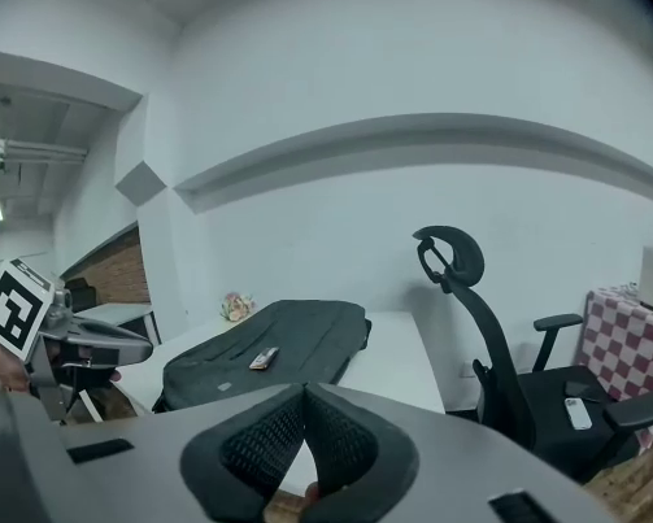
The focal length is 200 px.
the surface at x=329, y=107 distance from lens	69 centimeters.
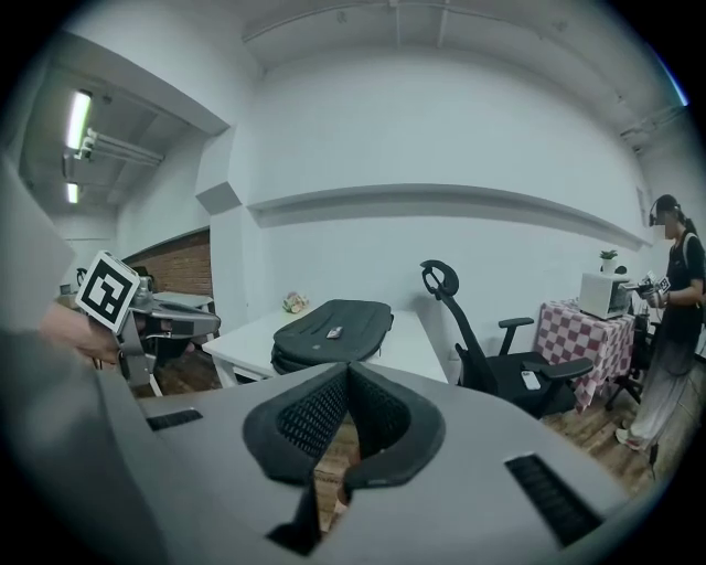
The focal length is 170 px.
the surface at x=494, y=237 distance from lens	91 centimeters.
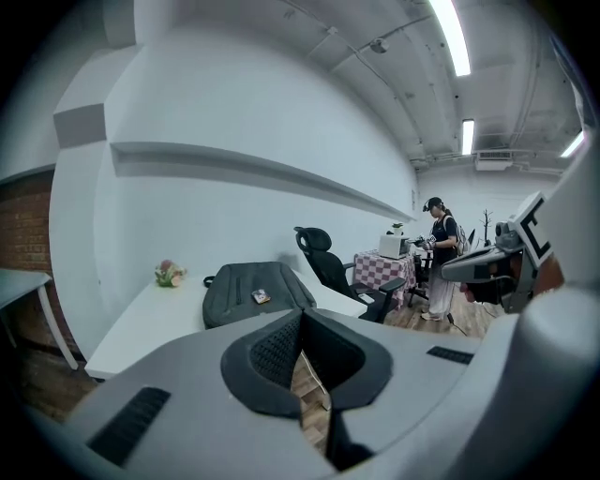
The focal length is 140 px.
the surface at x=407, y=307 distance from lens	165 centimeters.
